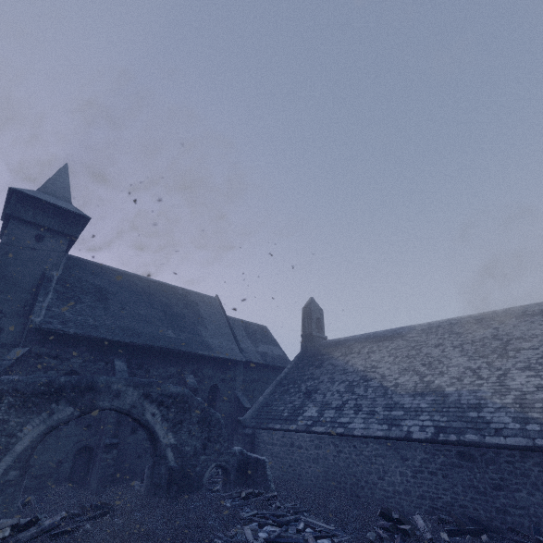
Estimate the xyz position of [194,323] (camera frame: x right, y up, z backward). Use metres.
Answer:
(-5.88, -4.04, -22.29)

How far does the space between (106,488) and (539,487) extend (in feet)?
54.1

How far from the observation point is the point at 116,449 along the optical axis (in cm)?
1367

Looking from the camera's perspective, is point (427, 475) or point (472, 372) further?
point (472, 372)

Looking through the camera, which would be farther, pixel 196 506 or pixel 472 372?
pixel 472 372

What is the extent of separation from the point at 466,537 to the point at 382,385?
6896mm

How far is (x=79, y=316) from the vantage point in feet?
53.0

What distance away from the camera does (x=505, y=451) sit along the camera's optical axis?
989 cm

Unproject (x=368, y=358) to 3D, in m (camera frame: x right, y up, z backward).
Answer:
(6.06, -5.53, -18.58)

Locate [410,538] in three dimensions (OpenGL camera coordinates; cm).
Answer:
(424, -823, -895)

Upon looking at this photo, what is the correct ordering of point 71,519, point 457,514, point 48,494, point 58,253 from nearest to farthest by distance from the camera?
point 71,519 < point 457,514 < point 48,494 < point 58,253

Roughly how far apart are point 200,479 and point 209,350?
8.64 metres

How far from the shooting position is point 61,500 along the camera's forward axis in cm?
1098

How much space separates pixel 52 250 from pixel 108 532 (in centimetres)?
1602

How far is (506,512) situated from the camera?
30.8 feet

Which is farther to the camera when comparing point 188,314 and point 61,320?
point 188,314

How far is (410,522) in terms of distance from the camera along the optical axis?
30.9 feet

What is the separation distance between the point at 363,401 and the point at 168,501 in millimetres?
9804

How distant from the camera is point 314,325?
2489cm

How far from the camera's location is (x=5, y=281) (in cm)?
1589

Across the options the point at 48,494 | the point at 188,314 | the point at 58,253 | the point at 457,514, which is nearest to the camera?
the point at 457,514

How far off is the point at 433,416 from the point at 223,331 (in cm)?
1566

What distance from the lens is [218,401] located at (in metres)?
20.0
